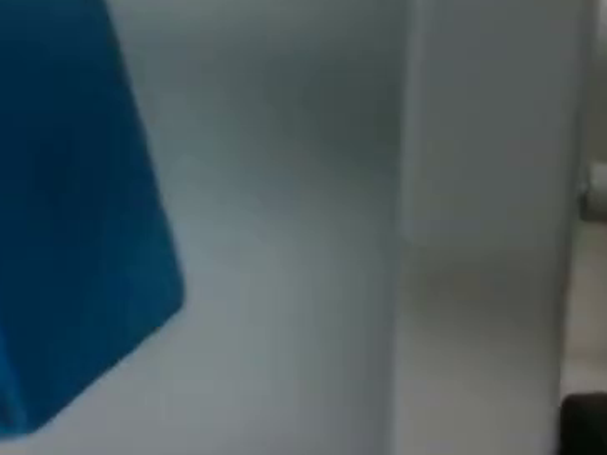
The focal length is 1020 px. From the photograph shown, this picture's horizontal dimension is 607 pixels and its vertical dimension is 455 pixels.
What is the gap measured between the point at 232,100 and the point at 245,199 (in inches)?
0.60

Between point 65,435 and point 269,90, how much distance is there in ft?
0.239

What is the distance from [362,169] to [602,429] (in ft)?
0.173

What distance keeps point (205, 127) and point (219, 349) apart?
0.118 ft

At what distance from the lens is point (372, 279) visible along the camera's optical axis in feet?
0.497

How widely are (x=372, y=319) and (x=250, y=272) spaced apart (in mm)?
20

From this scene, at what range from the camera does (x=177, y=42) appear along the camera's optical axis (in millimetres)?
153

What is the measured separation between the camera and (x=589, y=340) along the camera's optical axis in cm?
14.6

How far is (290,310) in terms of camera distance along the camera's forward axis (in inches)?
6.20

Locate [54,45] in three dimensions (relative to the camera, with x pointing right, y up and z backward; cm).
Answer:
(-3.2, 2.4, -13.1)

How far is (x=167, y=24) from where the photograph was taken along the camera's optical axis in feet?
0.501

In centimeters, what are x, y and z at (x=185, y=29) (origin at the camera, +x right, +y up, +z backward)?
(-1.8, 3.0, -15.2)

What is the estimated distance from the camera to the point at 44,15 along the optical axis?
5.08 inches

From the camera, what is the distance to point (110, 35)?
0.494ft

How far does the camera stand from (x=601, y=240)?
0.142 metres

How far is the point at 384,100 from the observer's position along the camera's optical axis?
0.474 ft

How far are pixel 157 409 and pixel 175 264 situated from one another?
2.8cm

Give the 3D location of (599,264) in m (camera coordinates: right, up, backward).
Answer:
(0.040, -0.005, -0.143)
